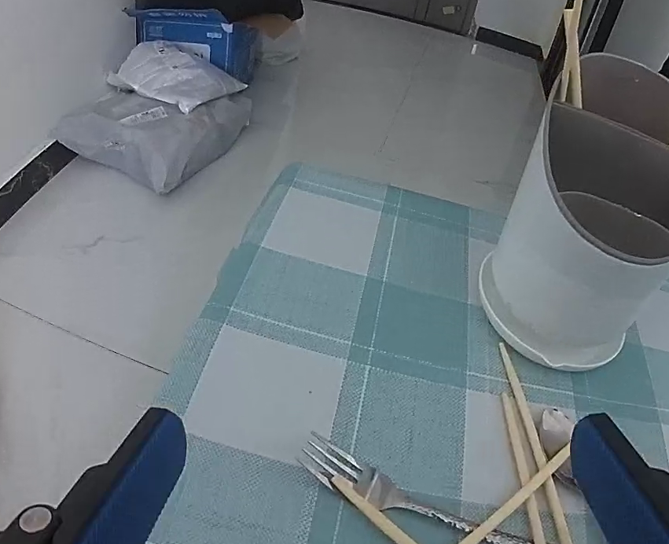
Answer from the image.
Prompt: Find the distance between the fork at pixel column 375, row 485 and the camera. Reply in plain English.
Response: Maybe 223 mm.

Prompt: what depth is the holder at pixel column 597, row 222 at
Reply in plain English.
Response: About 232 mm from the camera.

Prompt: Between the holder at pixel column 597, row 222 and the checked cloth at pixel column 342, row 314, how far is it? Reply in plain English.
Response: approx 161 mm

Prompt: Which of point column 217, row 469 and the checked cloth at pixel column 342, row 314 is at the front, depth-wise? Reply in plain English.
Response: Point column 217, row 469.

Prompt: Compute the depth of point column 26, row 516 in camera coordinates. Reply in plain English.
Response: It's 65 mm away.

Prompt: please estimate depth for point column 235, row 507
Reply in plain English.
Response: 206 mm, roughly.

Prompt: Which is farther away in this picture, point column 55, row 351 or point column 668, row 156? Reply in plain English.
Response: It's point column 55, row 351.

